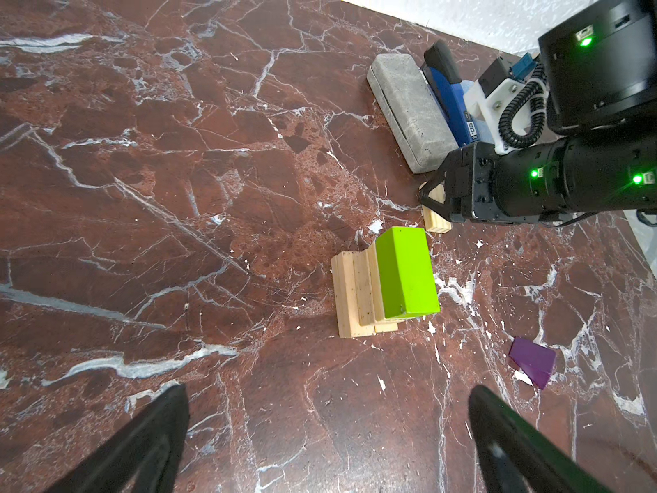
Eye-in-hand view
Distance of the smooth lime-green block @ (406, 273) from the lens?
A. 19.6 cm
B. 67.4 cm
C. 29.6 cm
D. 44.7 cm
Answer: A
camera to the surface at (144, 160) distance pls
A. 26.4 cm
B. 17.4 cm
Answer: A
Give the 3D distance separating the surface at (476, 372) and the smooth lime-green block @ (406, 273).
A. 19.6 cm
B. 32.0 cm
Answer: A
Depth of the surface at (476, 372) minus depth of the surface at (477, 210)?
A. 24.2 cm
B. 2.8 cm
C. 5.7 cm
D. 11.8 cm
Answer: C
